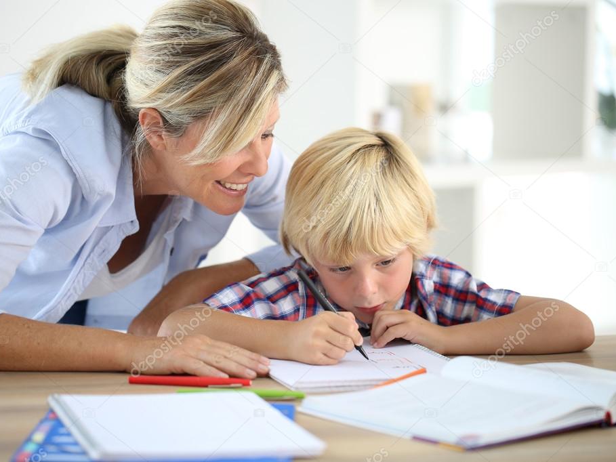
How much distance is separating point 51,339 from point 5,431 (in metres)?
0.29

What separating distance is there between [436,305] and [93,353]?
66 centimetres

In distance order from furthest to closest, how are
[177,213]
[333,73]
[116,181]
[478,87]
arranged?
[478,87] > [333,73] > [177,213] > [116,181]

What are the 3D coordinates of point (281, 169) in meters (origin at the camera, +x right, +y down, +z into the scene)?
(-0.06, -0.14, 1.76)

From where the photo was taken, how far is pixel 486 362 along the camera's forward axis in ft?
3.36

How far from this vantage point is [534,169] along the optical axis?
3.17m

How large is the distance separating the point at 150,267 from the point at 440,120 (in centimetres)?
188

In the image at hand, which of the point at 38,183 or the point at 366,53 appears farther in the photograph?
the point at 366,53

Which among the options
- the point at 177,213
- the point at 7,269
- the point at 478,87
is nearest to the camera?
the point at 7,269

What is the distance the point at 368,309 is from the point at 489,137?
7.49ft

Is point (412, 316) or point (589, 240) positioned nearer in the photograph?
point (412, 316)

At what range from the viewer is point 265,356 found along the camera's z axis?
3.69 feet

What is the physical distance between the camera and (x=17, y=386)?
97 centimetres

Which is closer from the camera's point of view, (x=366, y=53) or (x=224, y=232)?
(x=224, y=232)

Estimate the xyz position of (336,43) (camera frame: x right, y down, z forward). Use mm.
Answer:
(105, -695, 2803)

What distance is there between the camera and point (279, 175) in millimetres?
1750

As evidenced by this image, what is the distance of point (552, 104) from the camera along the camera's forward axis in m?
3.33

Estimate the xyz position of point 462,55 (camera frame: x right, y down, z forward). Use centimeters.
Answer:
(71, -80, 347)

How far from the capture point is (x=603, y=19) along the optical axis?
3589mm

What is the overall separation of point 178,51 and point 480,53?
2.37 m

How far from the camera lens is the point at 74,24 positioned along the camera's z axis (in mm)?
2647

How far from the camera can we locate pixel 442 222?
3.20 metres

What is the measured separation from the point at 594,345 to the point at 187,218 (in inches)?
34.3
